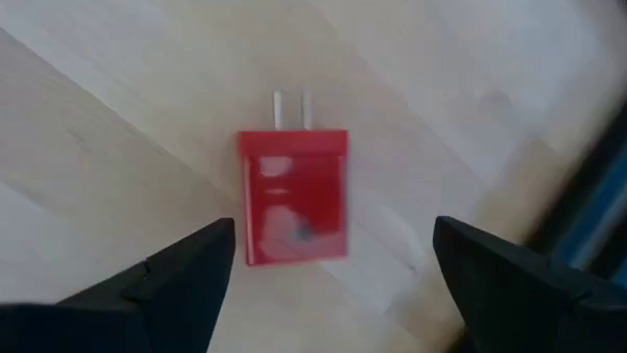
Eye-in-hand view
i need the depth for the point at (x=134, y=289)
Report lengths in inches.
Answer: 2.4 in
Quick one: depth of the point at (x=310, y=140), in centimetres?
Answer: 15.2 cm
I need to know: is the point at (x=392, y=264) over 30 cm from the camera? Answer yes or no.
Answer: no
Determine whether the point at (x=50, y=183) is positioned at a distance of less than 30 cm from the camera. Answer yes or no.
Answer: yes
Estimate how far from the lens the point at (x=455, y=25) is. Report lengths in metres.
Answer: 0.180 m
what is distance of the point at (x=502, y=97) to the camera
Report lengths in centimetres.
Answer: 19.4 cm
